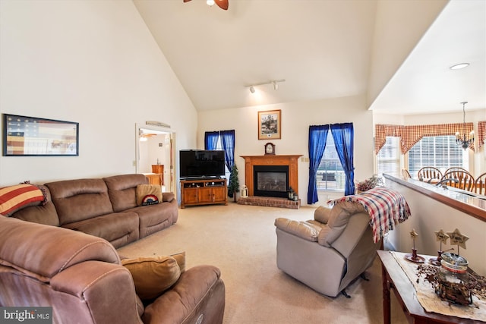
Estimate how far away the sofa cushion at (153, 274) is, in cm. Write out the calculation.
Edges: (121, 264), (185, 264)
True size: about 34.5 cm
Size in the image = 185 - 121 = 64 px
Focal length: about 210 px
Depth = focal length * true size / size in the image = 210 * 34.5 / 64 = 113.2 cm
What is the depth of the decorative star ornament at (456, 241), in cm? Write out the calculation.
Edges: (448, 231), (466, 249)
True size: about 14.7 cm
Size in the image = sqrt((466 - 448)^2 + (249 - 231)^2) = 25 px
Depth = focal length * true size / size in the image = 210 * 14.7 / 25 = 123.5 cm
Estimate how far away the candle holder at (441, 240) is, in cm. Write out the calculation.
Edges: (443, 230), (435, 265)
True size: about 23.7 cm
Size in the image = sqrt((443 - 435)^2 + (265 - 230)^2) = 36 px
Depth = focal length * true size / size in the image = 210 * 23.7 / 36 = 138.2 cm
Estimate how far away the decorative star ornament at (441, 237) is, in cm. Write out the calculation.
Edges: (435, 232), (448, 238)
True size: about 9.6 cm
Size in the image = sqrt((448 - 435)^2 + (238 - 232)^2) = 14 px
Depth = focal length * true size / size in the image = 210 * 9.6 / 14 = 144.0 cm
